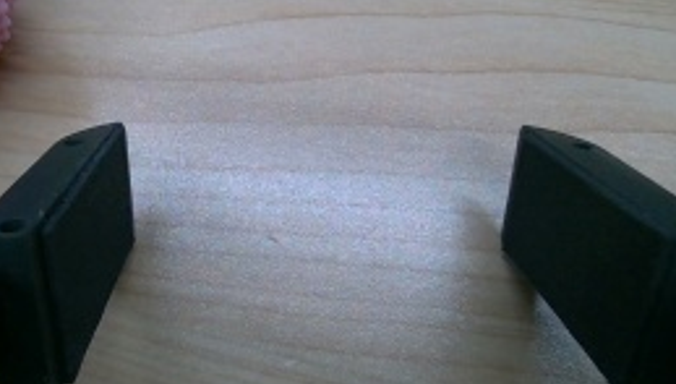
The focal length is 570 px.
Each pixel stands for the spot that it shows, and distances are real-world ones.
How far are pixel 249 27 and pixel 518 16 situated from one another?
6.0 centimetres

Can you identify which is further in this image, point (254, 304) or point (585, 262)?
point (254, 304)

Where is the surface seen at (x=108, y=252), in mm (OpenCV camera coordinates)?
(-32, 9, 78)

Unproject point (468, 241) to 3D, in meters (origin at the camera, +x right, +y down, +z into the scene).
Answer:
(0.023, 0.009, 0.106)

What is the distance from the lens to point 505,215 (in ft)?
0.34

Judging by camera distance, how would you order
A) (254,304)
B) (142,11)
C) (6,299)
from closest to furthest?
(6,299), (254,304), (142,11)

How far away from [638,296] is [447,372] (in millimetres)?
37

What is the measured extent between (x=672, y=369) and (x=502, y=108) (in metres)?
0.06

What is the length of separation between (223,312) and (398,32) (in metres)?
0.07

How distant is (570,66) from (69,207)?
10.5 cm

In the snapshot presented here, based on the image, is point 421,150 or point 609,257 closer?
point 609,257

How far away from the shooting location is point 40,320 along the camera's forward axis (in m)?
0.06

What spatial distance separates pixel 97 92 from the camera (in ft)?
0.36

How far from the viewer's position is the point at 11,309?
5.8 cm

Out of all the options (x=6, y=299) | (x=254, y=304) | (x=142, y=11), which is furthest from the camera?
(x=142, y=11)

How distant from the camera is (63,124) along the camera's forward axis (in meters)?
0.11

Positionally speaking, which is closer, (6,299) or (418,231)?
(6,299)

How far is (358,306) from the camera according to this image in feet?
0.33

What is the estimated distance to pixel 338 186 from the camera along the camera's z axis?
4.26 inches

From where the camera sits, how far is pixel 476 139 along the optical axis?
115 mm

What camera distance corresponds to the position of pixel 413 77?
120mm

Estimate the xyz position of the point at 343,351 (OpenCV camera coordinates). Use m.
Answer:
(0.001, 0.026, 0.097)

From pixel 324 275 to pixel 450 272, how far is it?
0.02 metres
